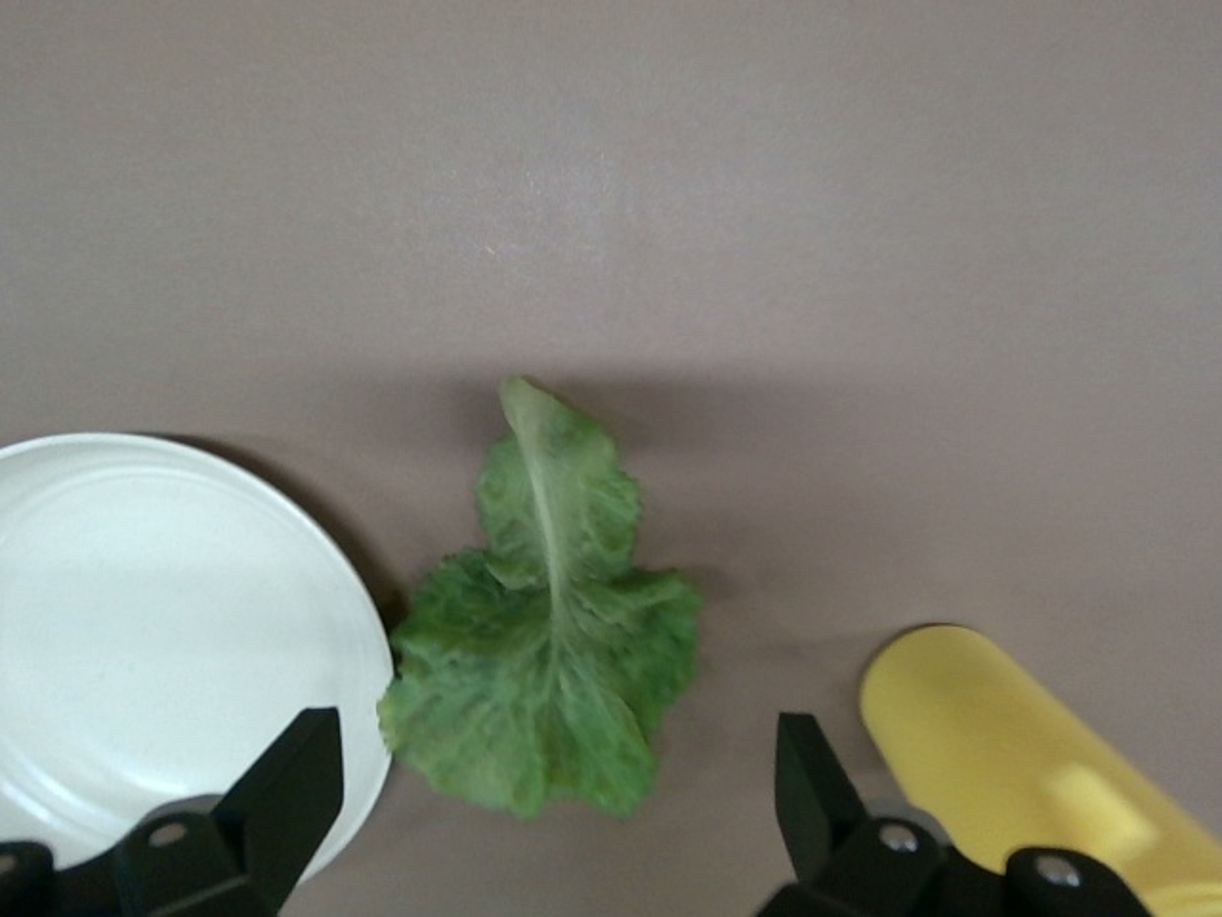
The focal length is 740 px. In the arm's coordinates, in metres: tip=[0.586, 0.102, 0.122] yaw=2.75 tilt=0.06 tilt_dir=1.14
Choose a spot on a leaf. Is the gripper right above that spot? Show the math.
Leaf: pixel (545, 631)
Spot straight below the gripper: (584, 564)
Offset right in the picture ≈ -0.016 m
Offset up in the picture ≈ -0.025 m
Picture right, in the arm's axes = (cos(yaw), sin(yaw)) = (cos(2.75), sin(2.75)) = (-0.924, 0.382)
Picture up, in the arm's axes = (-sin(yaw), cos(yaw)) = (-0.382, -0.924)
Move = offset right × picture right + offset up × picture up = -0.016 × (-0.924, 0.382) + (-0.025) × (-0.382, -0.924) = (0.024, 0.017) m
Target = tip + move = (0.586, 0.102) + (0.024, 0.017) = (0.610, 0.119) m
Length of the move = √(0.024² + 0.017²) = 0.029 m
Lined up (within 0.02 m)? 0.029 ≥ 0.02, so no
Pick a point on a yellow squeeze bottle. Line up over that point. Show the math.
Yellow squeeze bottle: pixel (1032, 746)
Spot straight below the gripper: (584, 564)
Offset right in the picture ≈ 0.136 m
Offset up in the picture ≈ -0.037 m
Picture right, in the arm's axes = (cos(yaw), sin(yaw)) = (cos(2.75), sin(2.75)) = (-0.924, 0.382)
Picture up, in the arm's axes = (-sin(yaw), cos(yaw)) = (-0.382, -0.924)
Move = offset right × picture right + offset up × picture up = 0.136 × (-0.924, 0.382) + (-0.037) × (-0.382, -0.924) = (-0.112, 0.086) m
Target = tip + move = (0.586, 0.102) + (-0.112, 0.086) = (0.474, 0.188) m
Length of the move = √((-0.112)² + 0.086²) = 0.141 m
Lined up before the move (within 0.02 m)? 0.141 ≥ 0.02, so no
